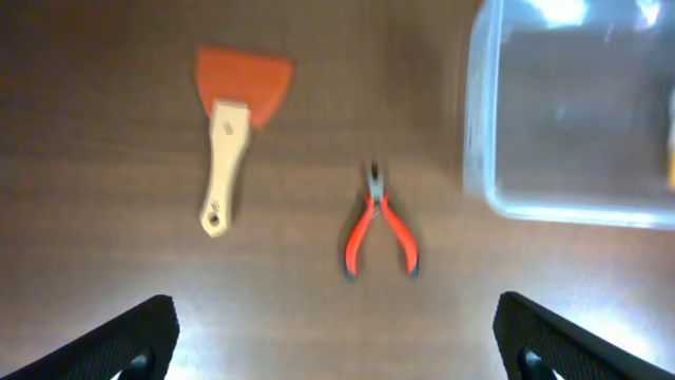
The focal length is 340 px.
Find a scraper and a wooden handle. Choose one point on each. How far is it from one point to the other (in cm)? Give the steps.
Scraper: pixel (243, 78), depth ≈ 33.5 cm
Wooden handle: pixel (230, 131), depth ≈ 32.9 cm
Gap in the image plane ≈ 5.4 cm
Depth gap = 33.5 - 32.9 = 0.6 cm
Total distance = √(gap in the image plane² + depth gap²) = √(5.4² + 0.6²) = 5.4 cm
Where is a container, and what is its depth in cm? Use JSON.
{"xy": [571, 84], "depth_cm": 31.8}
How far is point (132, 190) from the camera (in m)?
0.354
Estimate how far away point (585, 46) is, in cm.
31.6
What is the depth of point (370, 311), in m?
0.337
